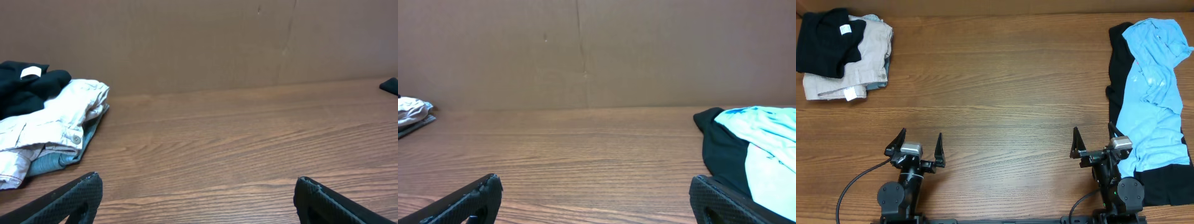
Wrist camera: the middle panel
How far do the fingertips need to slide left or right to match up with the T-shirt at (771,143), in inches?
13.0 inches right, approximately.

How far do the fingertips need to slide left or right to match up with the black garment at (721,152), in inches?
9.3 inches right, approximately.

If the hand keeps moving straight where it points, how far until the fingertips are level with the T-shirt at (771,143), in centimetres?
About 24.6 centimetres, forward only.

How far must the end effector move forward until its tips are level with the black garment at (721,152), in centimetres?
The black garment at (721,152): 24.0 centimetres.

